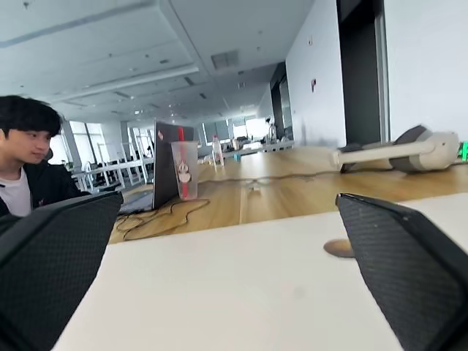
[request] Scanning sideways across the image, starting from which edge, left or right, would the T-shirt located at (x=10, y=193) turn up later?
[reply] right
[request] To slide the T-shirt located at (x=10, y=193) toward the centre of the photo, which side of it should I push, left or right?
[reply] left
